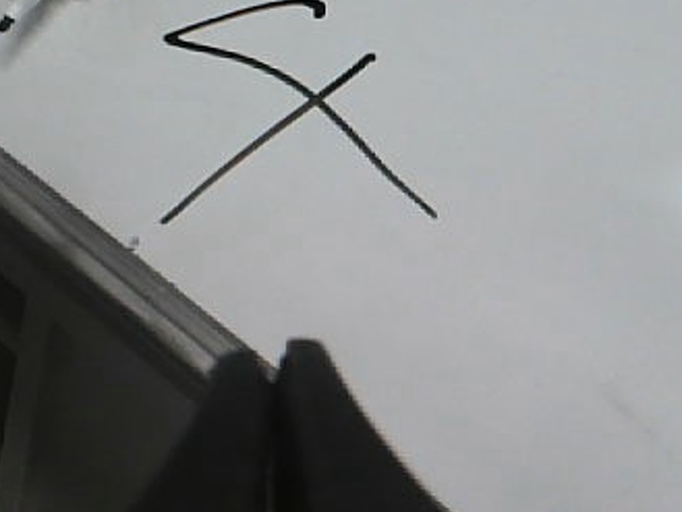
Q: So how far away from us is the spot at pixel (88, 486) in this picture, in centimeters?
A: Relative to the camera, the spot at pixel (88, 486) sits at a depth of 50.5 cm.
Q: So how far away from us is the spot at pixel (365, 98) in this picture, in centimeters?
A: Relative to the camera, the spot at pixel (365, 98) sits at a depth of 39.2 cm.
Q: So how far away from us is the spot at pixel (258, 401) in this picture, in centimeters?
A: Relative to the camera, the spot at pixel (258, 401) sits at a depth of 9.9 cm.
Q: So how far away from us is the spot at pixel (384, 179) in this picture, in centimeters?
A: Relative to the camera, the spot at pixel (384, 179) sits at a depth of 37.6 cm.
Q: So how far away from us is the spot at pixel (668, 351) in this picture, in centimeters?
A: Relative to the camera, the spot at pixel (668, 351) sits at a depth of 33.0 cm.
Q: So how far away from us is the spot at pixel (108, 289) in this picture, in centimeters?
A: Relative to the camera, the spot at pixel (108, 289) sits at a depth of 38.0 cm.
